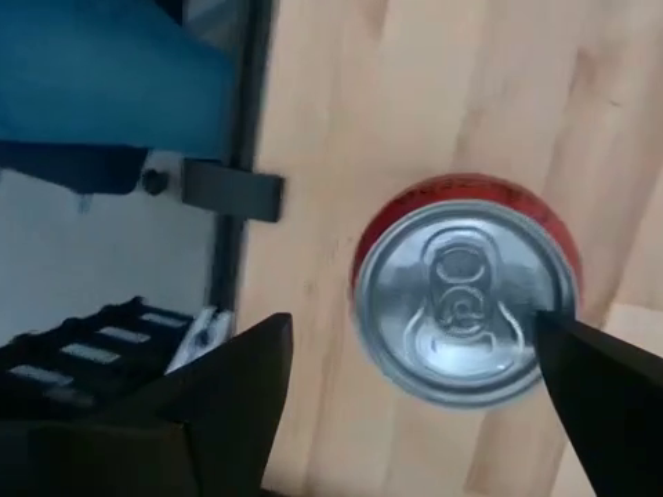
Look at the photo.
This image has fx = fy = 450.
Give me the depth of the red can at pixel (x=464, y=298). 10.5 centimetres
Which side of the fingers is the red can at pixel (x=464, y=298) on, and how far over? right 1.0 centimetres
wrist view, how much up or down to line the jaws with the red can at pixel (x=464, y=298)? up 0.8 centimetres
